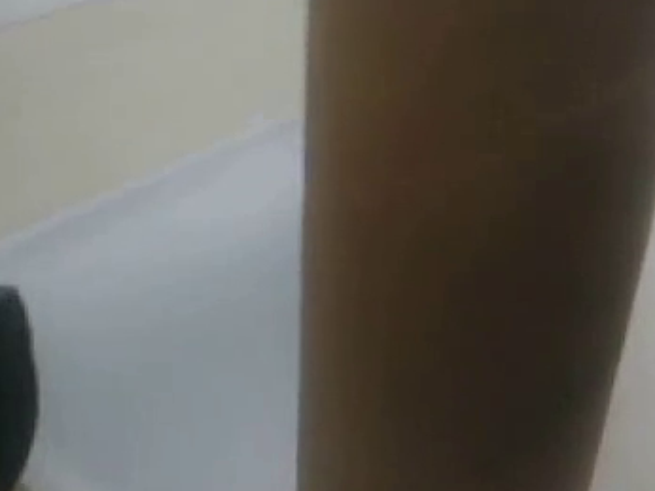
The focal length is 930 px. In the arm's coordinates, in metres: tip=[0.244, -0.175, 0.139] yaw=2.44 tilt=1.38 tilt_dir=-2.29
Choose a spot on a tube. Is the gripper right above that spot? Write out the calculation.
Tube: at (510, 143)
Spot straight below the gripper: below the image
Offset right in the image ~ 0.008 m
Offset up in the image ~ 0.008 m
Image right, in the arm's axes = (cos(yaw), sin(yaw)) = (cos(2.44), sin(2.44)) = (-0.764, 0.645)
Image up, in the arm's axes = (-sin(yaw), cos(yaw)) = (-0.645, -0.764)
Move = offset right * image right + offset up * image up = 0.008 * (-0.764, 0.645) + 0.008 * (-0.645, -0.764) = (-0.011, -0.001) m
Target = tip + move = (0.244, -0.175) + (-0.011, -0.001) = (0.233, -0.176) m
Length of the move = sqrt((-0.011)**2 + (-0.001)**2) = 0.011 m
Lined up (within 0.02 m)? 0.011 < 0.02, so yes
